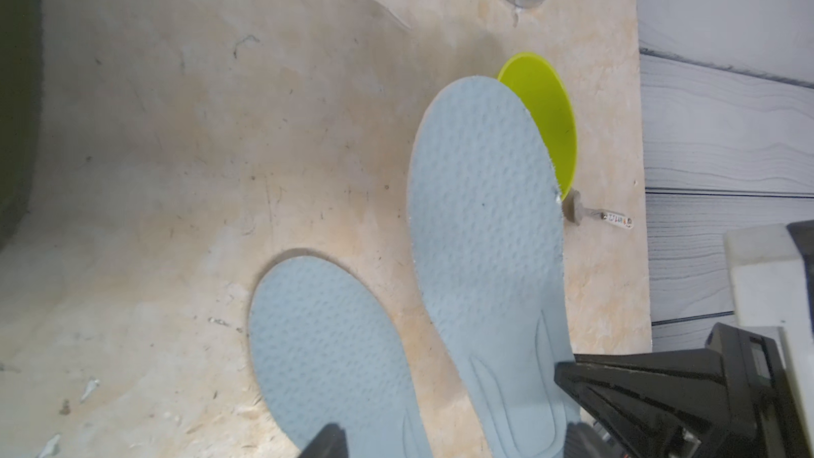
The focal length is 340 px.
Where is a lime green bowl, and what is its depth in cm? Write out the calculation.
Location: (527, 73)
Opposite edges: (516, 55), (575, 165)
Size in pixels = √((575 − 516)² + (165 − 55)²) = 125 px
Real size ≈ 10.3 cm
Distance = focal length × real size / size in pixels = 340 × 10.3 / 125 = 28.0 cm
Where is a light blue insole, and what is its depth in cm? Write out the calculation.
Location: (325, 344)
Opposite edges: (275, 419), (411, 380)
Size in pixels = √((411 − 275)² + (419 − 380)²) = 141 px
Real size ≈ 8.7 cm
Distance = focal length × real size / size in pixels = 340 × 8.7 / 141 = 21.0 cm
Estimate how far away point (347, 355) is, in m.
0.210
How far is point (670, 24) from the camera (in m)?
0.525
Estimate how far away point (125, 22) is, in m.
0.147
